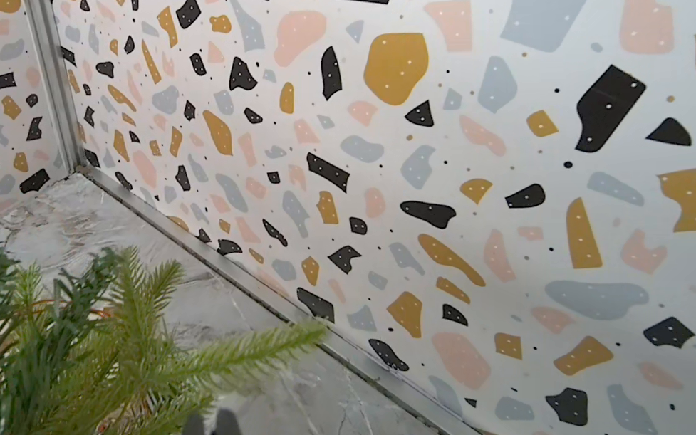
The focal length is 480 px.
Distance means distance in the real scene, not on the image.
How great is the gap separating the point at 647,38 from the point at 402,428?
39.4 cm

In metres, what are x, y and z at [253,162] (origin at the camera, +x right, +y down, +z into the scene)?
(-0.119, -0.064, 0.587)

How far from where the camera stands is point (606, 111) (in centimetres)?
38.4

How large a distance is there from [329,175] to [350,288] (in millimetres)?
141

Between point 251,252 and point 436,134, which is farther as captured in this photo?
point 251,252

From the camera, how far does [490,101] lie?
16.36 inches

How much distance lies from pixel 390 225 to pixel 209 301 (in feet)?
0.854

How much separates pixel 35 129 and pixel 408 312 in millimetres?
662

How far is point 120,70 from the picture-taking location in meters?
0.632

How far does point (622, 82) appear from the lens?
14.58 inches

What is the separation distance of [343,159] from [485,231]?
0.142 metres

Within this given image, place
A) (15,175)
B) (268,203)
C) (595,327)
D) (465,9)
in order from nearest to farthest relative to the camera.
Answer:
(465,9) → (595,327) → (268,203) → (15,175)

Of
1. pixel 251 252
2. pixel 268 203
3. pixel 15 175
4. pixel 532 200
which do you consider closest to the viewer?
pixel 532 200

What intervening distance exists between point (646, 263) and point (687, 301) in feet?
0.106

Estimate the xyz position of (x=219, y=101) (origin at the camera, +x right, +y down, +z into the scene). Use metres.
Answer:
(-0.157, -0.133, 0.563)

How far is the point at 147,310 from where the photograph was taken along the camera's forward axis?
21.6cm

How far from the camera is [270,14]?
0.467 m

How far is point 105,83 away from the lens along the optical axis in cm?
66.5

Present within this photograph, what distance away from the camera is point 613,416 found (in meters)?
0.506

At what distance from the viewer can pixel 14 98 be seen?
2.197 feet

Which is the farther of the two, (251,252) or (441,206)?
(251,252)

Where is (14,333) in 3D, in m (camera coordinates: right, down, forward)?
(-0.122, 0.041, 0.156)

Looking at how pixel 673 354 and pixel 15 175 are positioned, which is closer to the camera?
pixel 673 354
